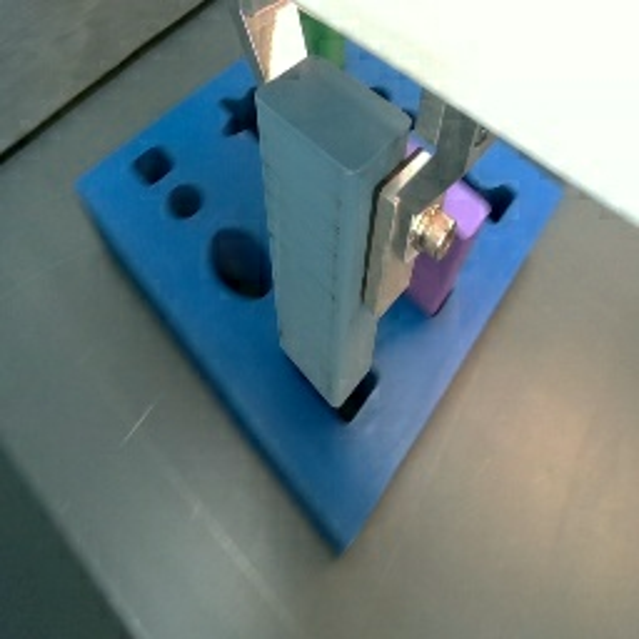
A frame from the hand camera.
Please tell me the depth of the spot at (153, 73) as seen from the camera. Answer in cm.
Estimated at 36.4 cm.
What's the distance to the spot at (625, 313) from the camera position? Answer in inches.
Approximately 11.3 in.
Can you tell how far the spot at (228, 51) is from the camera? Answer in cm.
I'd say 38.2 cm.
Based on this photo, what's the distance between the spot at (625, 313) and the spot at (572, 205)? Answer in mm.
Around 80 mm, point to point.
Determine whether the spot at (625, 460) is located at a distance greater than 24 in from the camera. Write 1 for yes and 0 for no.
0
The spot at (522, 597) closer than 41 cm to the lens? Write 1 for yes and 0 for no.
1
